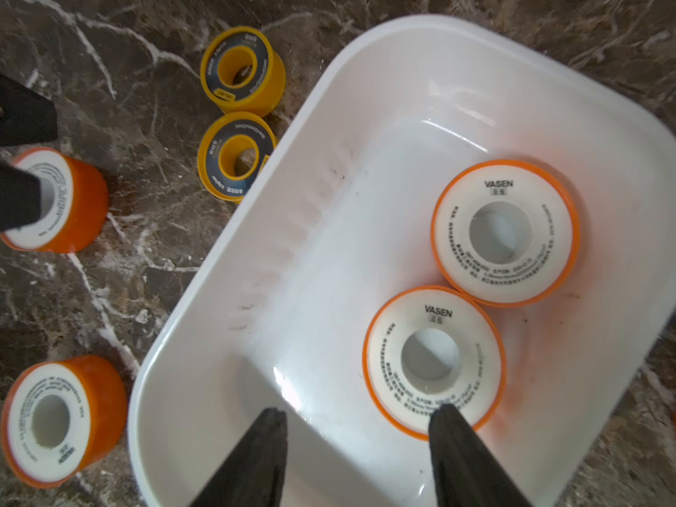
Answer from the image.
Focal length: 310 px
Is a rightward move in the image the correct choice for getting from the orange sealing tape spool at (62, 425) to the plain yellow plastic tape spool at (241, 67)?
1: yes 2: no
1: yes
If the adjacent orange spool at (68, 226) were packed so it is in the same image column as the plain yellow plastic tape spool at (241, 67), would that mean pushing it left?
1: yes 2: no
2: no
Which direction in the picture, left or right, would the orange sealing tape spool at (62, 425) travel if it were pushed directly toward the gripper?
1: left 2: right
2: right
